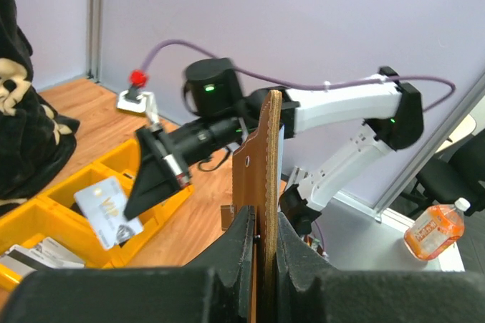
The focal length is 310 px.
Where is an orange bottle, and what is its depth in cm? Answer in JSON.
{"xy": [435, 229], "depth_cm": 81.3}
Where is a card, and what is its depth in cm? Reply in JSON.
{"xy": [100, 198], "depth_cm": 39.6}
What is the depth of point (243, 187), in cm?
15.7
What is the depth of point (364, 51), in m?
0.76
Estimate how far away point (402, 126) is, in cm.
51.4
